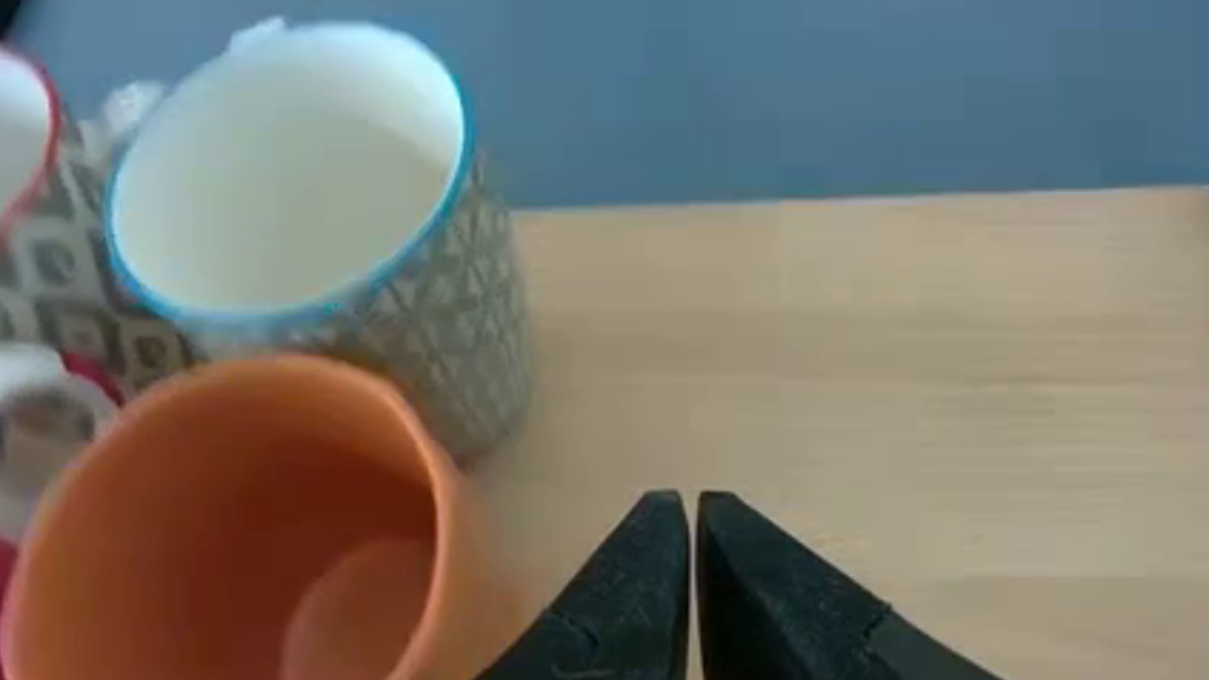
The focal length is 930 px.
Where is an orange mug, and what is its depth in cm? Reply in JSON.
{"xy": [258, 578], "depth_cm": 22.9}
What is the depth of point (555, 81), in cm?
40.0
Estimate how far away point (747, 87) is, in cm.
38.3
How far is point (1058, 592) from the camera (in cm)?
23.1
